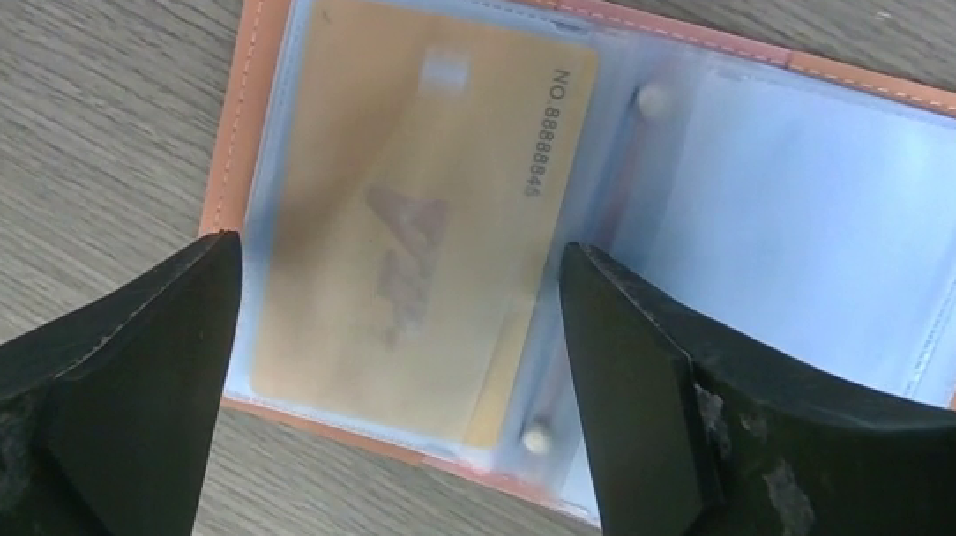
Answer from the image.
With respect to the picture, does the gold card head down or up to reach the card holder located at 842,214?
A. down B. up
A
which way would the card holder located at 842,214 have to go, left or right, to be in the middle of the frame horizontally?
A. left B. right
A
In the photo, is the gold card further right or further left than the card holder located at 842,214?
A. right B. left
B
